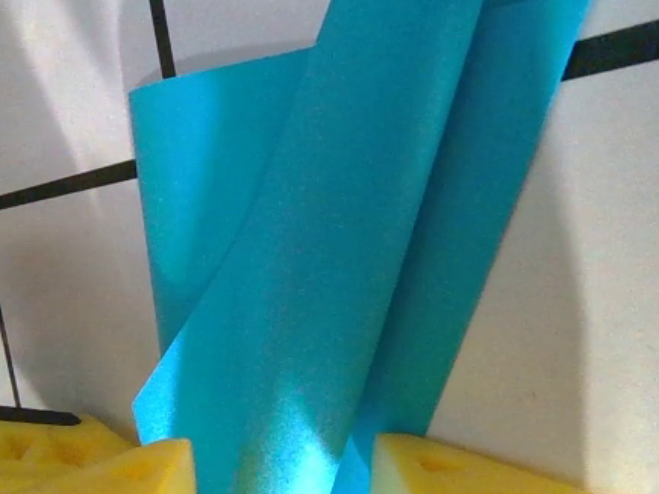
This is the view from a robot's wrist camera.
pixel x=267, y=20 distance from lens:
0.093 metres
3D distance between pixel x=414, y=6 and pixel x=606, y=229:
0.033 metres
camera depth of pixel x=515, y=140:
0.073 metres
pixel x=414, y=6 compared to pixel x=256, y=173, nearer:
pixel x=414, y=6
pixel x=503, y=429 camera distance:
0.082 metres
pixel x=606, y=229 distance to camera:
0.070 metres
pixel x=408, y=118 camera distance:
0.072 metres
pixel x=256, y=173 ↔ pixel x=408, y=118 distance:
0.030 metres
